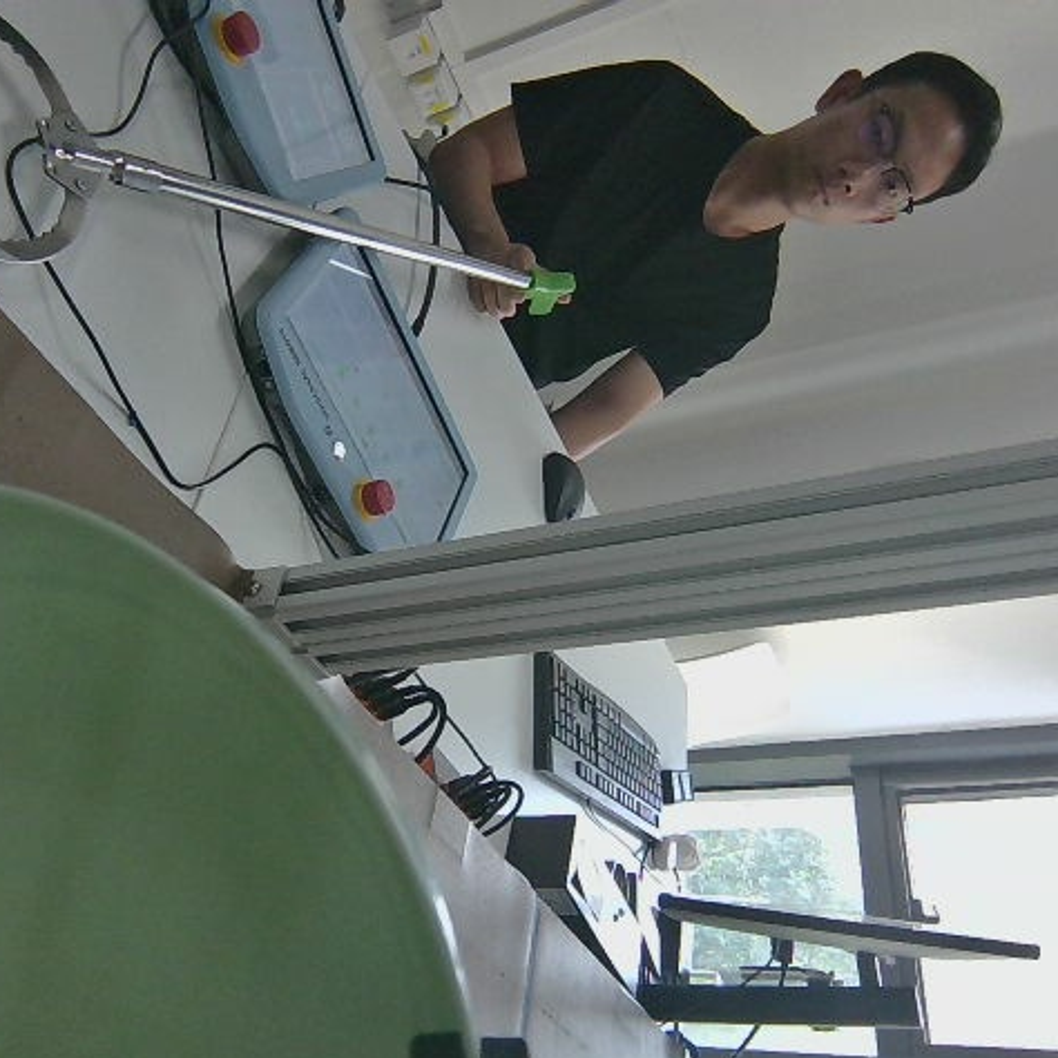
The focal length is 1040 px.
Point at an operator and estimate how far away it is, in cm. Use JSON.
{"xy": [699, 213], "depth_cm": 143.9}
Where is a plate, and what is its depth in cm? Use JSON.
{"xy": [21, 806], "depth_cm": 20.2}
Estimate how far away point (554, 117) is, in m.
1.405
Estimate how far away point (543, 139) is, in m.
1.410
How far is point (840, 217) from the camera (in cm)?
134.2
